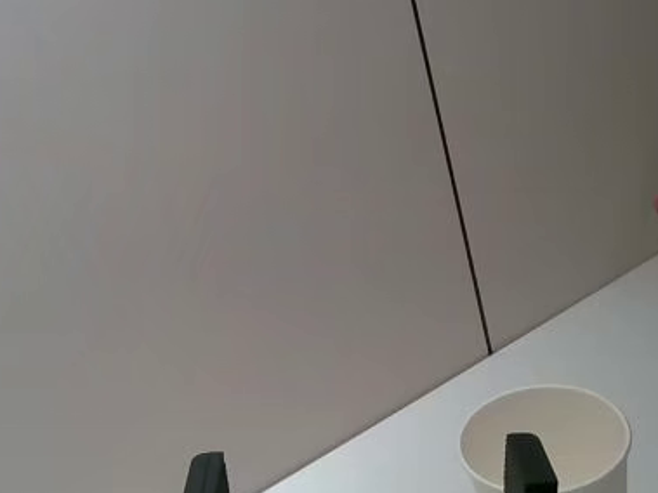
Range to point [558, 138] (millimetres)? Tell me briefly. Estimated at 628 millimetres.
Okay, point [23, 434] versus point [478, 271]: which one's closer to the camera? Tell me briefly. Point [23, 434], I think.
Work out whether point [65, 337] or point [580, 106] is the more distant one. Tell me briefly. Point [580, 106].
